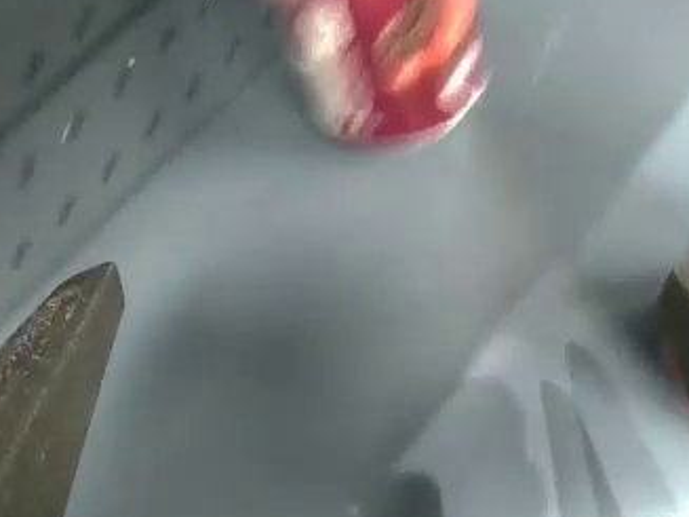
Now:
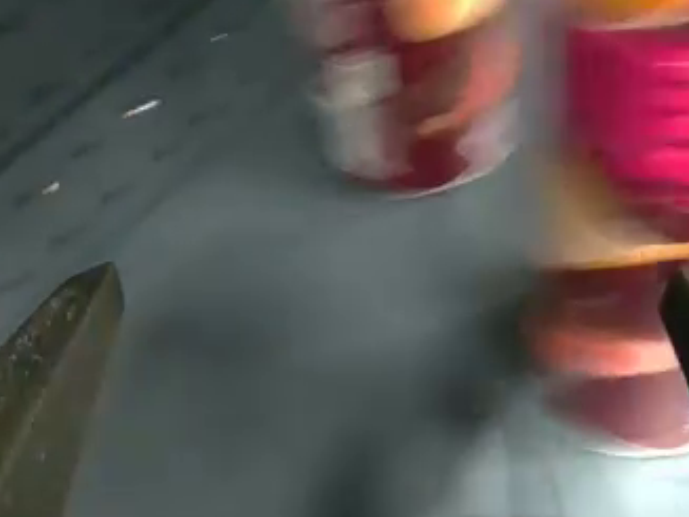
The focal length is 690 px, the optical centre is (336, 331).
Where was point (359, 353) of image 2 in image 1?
[346, 305]
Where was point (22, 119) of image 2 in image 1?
[11, 96]
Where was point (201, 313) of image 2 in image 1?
[194, 277]
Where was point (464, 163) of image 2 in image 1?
[446, 114]
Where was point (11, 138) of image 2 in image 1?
[2, 115]
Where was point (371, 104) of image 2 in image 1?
[344, 57]
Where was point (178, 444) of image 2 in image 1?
[172, 402]
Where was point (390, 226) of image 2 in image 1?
[377, 182]
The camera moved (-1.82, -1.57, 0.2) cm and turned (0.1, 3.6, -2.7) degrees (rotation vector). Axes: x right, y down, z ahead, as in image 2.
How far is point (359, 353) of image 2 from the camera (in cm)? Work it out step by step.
Match in image 1: (346, 305)
Lens distortion: small
Without the rotation = (346, 305) rotated by (-0.1, -3.6, 2.7) degrees = (304, 306)
Parallax in x = 304 - 359 = -55 px
Pixels from centre = 304 - 336 = -32 px
Depth = (focal length · move right - pixels from centre · move ahead) / parallax = (690 · (-1.82) - (-32) · 0.2) / (-55) = (-1255.8 - (-6.4)) / (-55) = -1249.4 / (-55) = 22.7 cm
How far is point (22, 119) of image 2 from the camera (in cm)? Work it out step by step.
Match in image 1: (11, 96)
Lens distortion: small
Without the rotation = (11, 96) rotated by (-0.1, -3.6, 2.7) degrees = (-31, 73)
Parallax in x = -31 - 22 = -53 px
Pixels from centre = -31 - 336 = -367 px
Depth = (focal length · move right - pixels from centre · move ahead) / parallax = (690 · (-1.82) - (-367) · 0.2) / (-53) = (-1255.8 - (-73.4)) / (-53) = -1182.4 / (-53) = 22.3 cm
